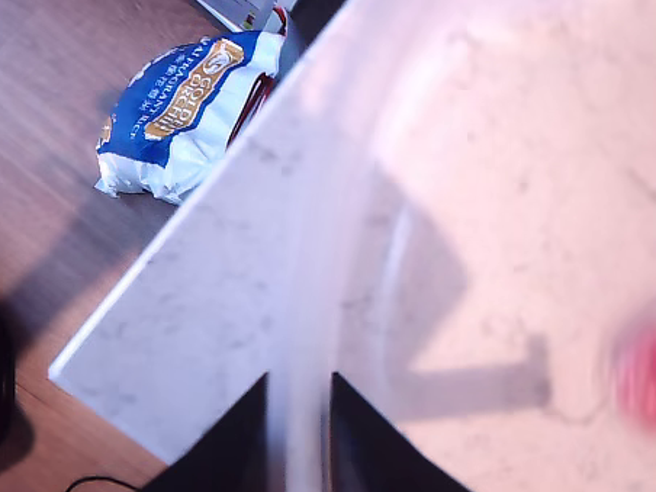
<question>Point (25, 484) is how far from the plastic microwave lid seen at (499, 195)?</question>
<answer>around 40.5 inches</answer>
<question>Relative to the plastic microwave lid seen at (499, 195), how far back does point (44, 124) sit?</question>
<answer>around 33.3 inches</answer>
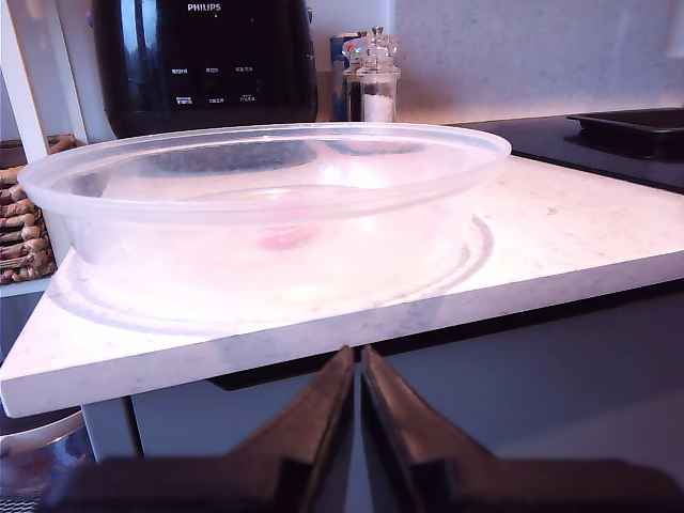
<question>Point (174, 32) is how far from the salt mill seen at (374, 80)?</question>
<answer>around 11.0 inches</answer>
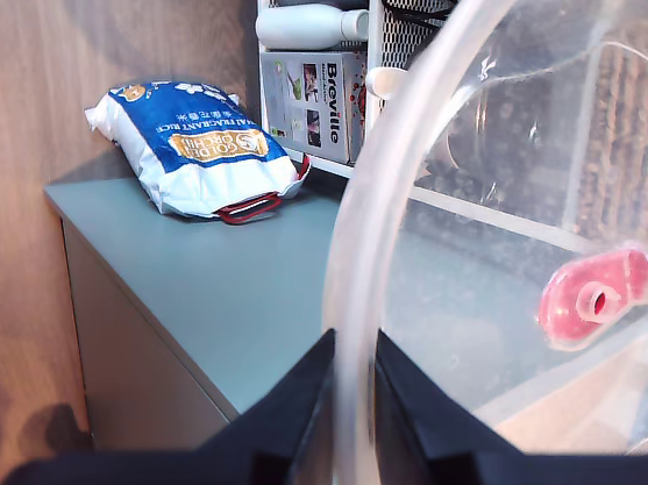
<question>Point (584, 182) is how far from the blue bag seen at (199, 145)?</question>
<answer>around 30.8 inches</answer>
